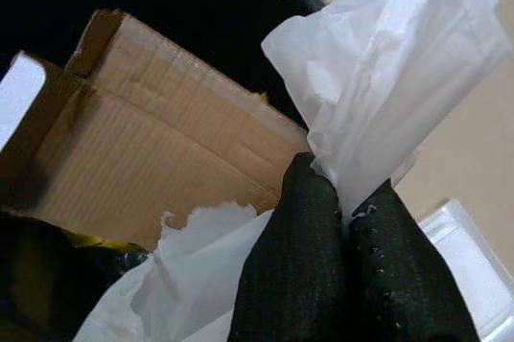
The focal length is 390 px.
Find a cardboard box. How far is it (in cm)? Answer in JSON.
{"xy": [135, 133], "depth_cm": 26.8}
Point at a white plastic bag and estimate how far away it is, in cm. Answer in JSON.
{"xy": [376, 66], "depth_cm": 7.7}
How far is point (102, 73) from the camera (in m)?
0.252
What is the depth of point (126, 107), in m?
0.263
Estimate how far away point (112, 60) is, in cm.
25.3
